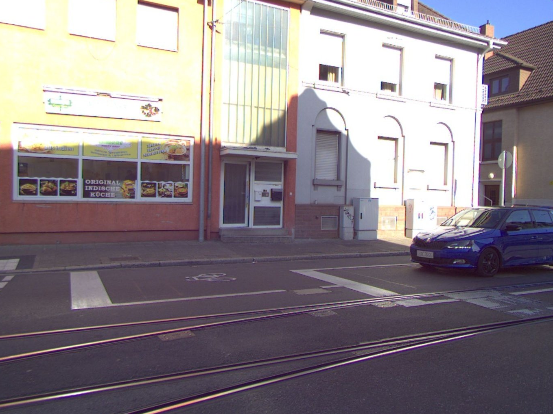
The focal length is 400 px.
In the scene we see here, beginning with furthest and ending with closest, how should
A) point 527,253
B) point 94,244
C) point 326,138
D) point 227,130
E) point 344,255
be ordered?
point 326,138
point 227,130
point 344,255
point 94,244
point 527,253

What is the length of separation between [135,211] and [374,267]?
6.37 metres

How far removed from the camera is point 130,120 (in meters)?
10.5

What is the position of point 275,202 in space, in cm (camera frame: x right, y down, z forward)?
(-6, -14, 1297)

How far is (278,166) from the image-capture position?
12999 millimetres

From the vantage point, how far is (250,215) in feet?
41.1

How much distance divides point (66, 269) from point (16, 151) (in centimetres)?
384

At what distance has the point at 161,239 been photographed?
10.9 metres

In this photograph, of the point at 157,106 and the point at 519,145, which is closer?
the point at 157,106

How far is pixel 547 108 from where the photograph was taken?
23012 mm

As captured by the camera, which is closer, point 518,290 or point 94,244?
point 518,290

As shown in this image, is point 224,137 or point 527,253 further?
point 224,137

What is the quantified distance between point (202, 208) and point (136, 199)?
74.2 inches

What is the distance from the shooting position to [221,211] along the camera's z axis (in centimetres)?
1223

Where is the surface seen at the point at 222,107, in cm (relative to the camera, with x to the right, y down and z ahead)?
(-165, -291, 1198)

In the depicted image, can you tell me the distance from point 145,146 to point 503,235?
8.87m

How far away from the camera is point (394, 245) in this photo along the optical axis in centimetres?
1254

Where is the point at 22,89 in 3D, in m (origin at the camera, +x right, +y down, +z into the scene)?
(-6.25, -2.77, 9.36)

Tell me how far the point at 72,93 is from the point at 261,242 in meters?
6.36

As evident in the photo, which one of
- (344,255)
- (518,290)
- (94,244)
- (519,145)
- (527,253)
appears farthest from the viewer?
(519,145)

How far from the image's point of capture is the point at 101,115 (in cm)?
1022

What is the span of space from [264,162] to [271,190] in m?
1.65

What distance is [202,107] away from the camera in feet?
37.1
